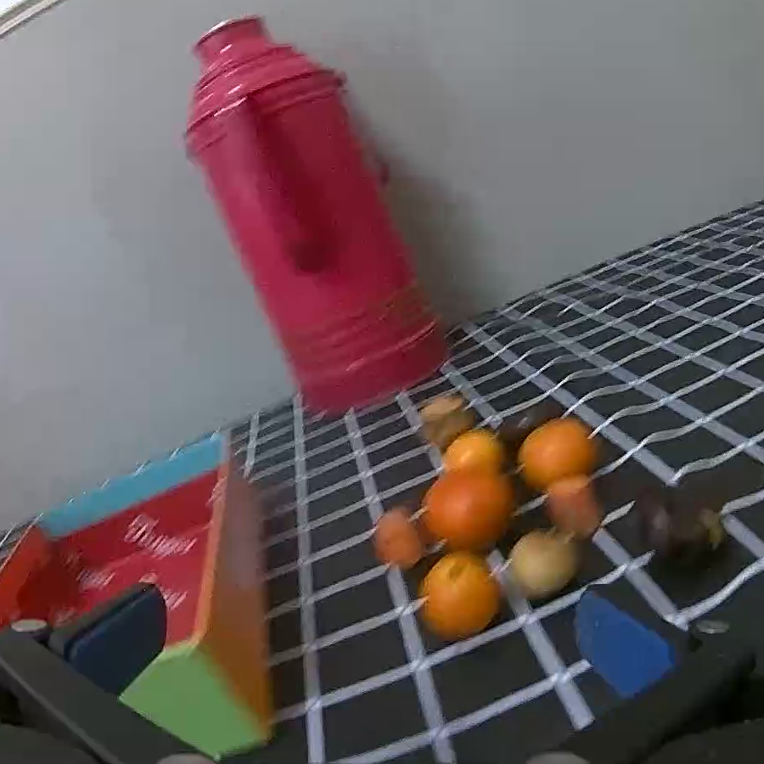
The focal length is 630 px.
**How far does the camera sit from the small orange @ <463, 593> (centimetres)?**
That's 23.0 centimetres.

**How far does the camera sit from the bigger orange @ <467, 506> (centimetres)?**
That's 27.6 centimetres.

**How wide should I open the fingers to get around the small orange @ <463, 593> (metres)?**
The small orange @ <463, 593>: about 0.030 metres.

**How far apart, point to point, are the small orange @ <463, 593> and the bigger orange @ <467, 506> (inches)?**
About 2.1 inches.

